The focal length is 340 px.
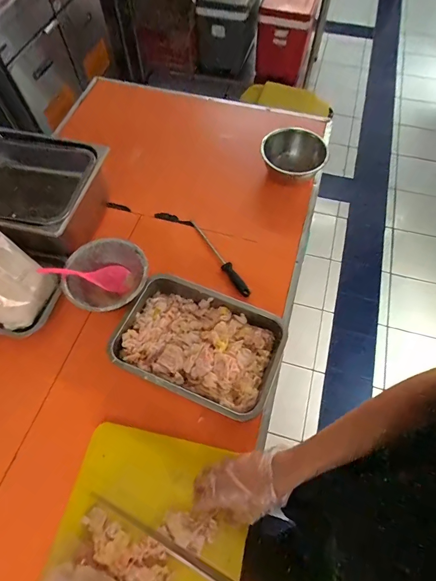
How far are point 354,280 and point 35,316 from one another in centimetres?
138.2

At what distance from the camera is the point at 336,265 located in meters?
1.654

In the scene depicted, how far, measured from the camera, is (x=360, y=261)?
162.9cm

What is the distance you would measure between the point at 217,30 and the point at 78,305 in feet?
6.337

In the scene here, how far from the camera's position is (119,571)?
509mm

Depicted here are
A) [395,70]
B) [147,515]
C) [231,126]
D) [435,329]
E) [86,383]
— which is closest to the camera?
[147,515]

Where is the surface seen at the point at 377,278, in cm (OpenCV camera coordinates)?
(76.3, -5.8, 162.8)

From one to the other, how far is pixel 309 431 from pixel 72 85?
1966 mm

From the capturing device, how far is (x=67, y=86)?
1674 mm

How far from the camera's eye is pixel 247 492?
0.492 meters

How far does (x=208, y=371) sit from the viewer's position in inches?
24.45

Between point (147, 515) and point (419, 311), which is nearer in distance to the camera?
point (147, 515)

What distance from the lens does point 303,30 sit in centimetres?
171.7

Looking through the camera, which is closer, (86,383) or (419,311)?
(86,383)

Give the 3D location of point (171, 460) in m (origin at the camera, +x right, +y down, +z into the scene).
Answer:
(-0.081, 0.298, 0.596)

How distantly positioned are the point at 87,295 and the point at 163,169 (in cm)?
65.8

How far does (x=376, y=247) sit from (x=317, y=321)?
0.465m

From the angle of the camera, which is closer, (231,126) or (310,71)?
(231,126)

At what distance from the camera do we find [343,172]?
6.807 ft

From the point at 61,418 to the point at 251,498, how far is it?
498 millimetres

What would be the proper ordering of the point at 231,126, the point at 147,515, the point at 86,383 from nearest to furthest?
the point at 147,515 < the point at 86,383 < the point at 231,126

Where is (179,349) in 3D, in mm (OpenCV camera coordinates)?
(-76, 116, 667)

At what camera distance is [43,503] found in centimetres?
69.4
